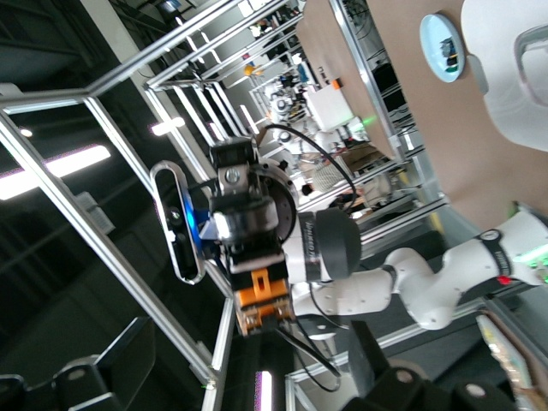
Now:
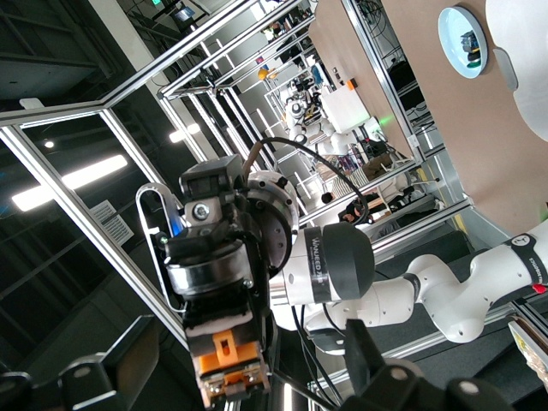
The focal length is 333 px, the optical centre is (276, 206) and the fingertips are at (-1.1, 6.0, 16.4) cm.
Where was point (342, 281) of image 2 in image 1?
[333, 261]
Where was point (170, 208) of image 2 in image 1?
[182, 186]
